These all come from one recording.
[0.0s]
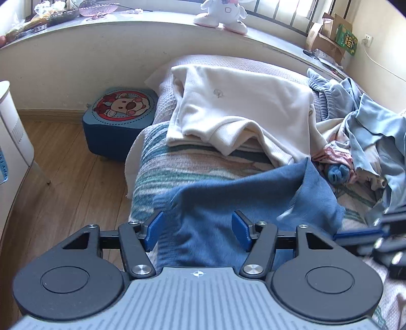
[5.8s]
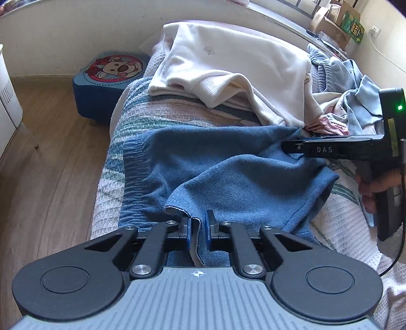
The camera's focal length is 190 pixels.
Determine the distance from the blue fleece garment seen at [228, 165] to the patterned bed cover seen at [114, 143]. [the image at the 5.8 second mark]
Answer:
They're about 14.9 cm apart.
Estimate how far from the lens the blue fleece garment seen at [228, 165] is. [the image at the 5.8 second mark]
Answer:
Maybe 19.6 cm.
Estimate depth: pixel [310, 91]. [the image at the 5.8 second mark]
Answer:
That's 28.6 cm.
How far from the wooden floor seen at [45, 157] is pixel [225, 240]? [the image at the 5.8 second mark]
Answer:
~75.0 cm
